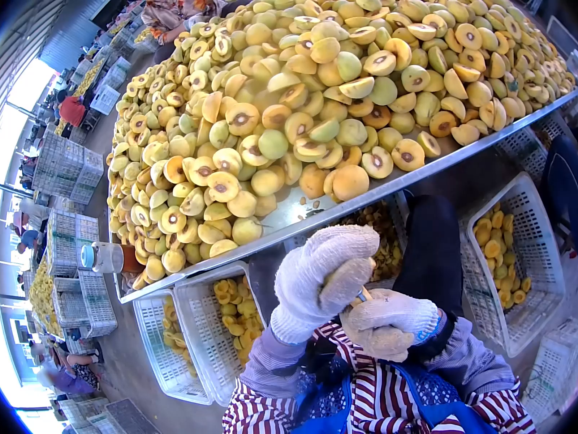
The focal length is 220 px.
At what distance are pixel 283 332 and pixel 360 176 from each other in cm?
31.6

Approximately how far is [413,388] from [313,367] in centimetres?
15.0

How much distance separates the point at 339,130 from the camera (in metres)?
0.42

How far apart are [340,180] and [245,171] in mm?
209

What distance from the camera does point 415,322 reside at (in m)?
0.20

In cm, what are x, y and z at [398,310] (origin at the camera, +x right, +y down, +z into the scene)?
(11.1, 9.6, 19.2)

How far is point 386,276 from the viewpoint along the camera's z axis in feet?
2.33

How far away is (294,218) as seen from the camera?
19.40 inches

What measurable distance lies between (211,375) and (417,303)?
2.676 feet

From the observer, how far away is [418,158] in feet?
1.26

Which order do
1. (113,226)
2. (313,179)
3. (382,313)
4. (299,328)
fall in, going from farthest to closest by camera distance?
(113,226)
(313,179)
(299,328)
(382,313)

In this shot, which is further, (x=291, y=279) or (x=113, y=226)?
(x=113, y=226)

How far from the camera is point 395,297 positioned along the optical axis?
204mm

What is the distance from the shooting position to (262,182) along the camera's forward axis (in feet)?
1.52

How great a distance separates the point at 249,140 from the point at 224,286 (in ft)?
2.12

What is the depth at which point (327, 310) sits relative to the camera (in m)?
0.19

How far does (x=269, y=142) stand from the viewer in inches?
16.73

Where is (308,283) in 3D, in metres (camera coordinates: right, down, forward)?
(0.017, 0.059, 0.191)

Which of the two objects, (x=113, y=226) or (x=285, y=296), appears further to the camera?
(x=113, y=226)

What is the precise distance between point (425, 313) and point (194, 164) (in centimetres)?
51.2

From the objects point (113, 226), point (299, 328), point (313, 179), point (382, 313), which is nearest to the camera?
point (382, 313)

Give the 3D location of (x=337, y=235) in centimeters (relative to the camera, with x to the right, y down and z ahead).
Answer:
(4.4, 1.7, 19.8)

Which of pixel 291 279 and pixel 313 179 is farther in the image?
pixel 313 179
